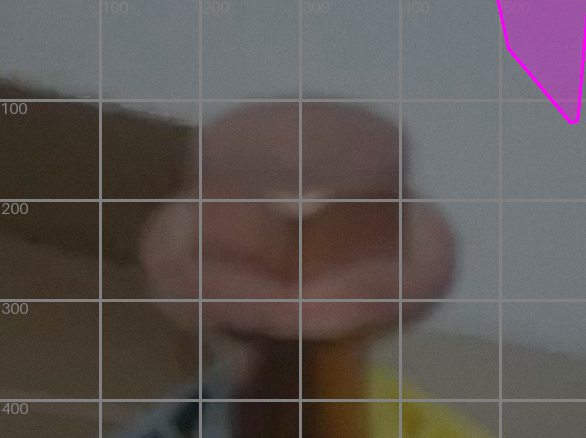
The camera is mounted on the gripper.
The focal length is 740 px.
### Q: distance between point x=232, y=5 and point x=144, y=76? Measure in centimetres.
5.6 cm

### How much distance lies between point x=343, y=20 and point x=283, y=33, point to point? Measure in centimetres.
3.0 cm

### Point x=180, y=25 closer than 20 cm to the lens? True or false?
false

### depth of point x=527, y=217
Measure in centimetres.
33.8 cm

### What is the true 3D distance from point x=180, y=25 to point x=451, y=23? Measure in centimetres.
13.2 cm

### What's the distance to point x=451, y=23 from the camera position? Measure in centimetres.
36.6 cm

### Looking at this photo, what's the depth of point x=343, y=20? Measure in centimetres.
36.5 cm

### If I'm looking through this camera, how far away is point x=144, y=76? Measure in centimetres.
35.1 cm

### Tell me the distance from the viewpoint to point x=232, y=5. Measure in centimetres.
36.5 cm

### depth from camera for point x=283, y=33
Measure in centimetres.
36.2 cm

